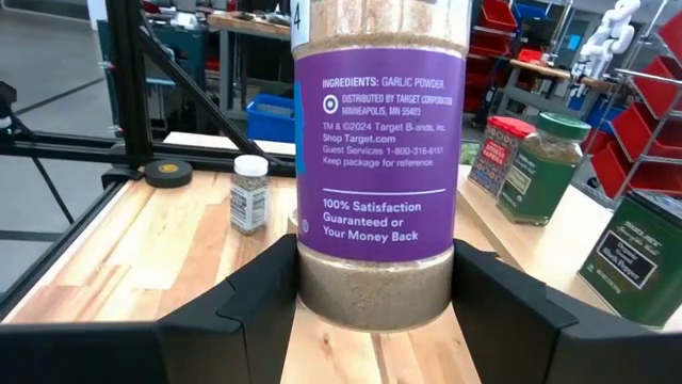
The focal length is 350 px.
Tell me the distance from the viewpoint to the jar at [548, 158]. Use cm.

31.9cm.

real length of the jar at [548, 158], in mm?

Best guess, 112mm.

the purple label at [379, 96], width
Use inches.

Somewhere near 1.7in.

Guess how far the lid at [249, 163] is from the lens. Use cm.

About 47.4cm.

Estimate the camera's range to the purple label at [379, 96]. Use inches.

Depth: 3.1in.

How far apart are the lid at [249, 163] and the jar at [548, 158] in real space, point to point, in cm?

Roughly 35.4cm in a straight line.

